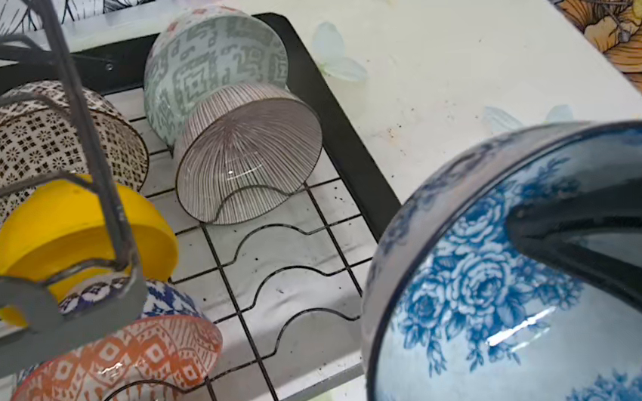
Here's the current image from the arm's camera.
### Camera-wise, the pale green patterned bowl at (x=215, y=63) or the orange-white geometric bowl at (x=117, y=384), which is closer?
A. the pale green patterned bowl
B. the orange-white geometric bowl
B

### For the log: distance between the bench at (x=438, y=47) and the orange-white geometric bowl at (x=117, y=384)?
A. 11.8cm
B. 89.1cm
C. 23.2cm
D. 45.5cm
D

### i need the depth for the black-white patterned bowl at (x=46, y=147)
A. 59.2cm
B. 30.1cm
B

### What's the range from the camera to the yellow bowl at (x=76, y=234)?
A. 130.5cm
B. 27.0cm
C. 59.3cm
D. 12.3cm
B

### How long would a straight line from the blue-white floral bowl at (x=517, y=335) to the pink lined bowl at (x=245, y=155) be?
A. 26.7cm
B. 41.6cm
A

